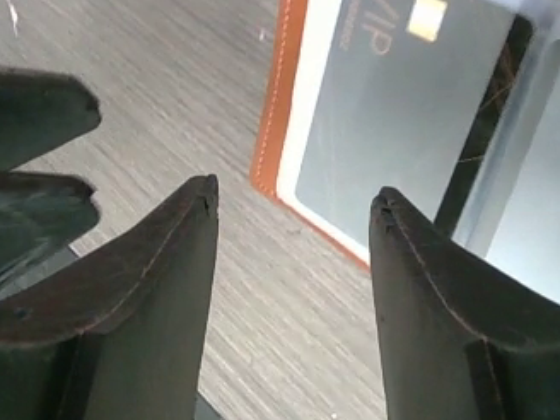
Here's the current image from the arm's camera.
From the hand's current position, the grey credit card marked VIP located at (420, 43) is to the right.
The fingertips would draw level with the grey credit card marked VIP after a forward move of 4 centimetres.
